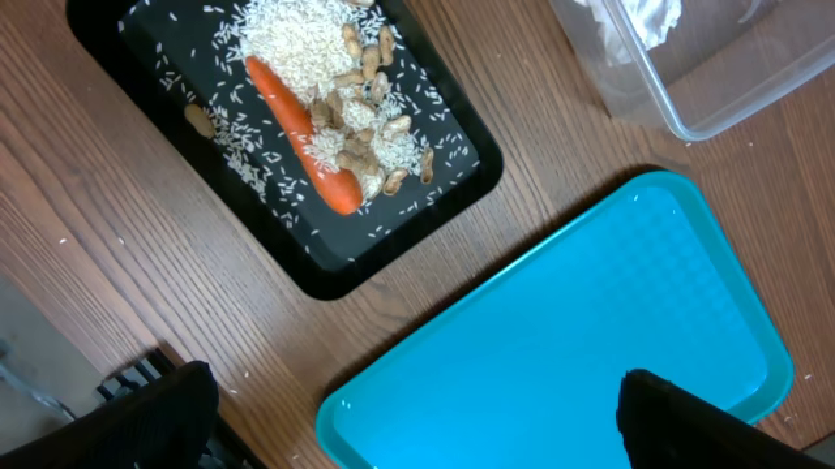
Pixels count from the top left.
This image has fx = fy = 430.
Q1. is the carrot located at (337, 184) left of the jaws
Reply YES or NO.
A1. YES

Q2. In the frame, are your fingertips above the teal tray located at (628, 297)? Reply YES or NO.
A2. NO

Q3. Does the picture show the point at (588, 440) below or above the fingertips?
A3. Below

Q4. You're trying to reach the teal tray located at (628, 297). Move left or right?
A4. Right

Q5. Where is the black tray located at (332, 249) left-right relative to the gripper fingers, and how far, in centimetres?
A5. 7 centimetres left

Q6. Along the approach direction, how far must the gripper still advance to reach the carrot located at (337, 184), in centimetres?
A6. 24 centimetres

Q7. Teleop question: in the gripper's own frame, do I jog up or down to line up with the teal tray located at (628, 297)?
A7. Down

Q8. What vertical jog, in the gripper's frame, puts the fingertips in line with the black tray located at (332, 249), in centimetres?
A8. 10 centimetres down

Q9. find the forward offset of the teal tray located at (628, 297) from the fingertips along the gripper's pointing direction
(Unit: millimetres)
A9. 262 millimetres

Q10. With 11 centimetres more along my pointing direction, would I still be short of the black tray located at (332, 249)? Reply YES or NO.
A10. YES

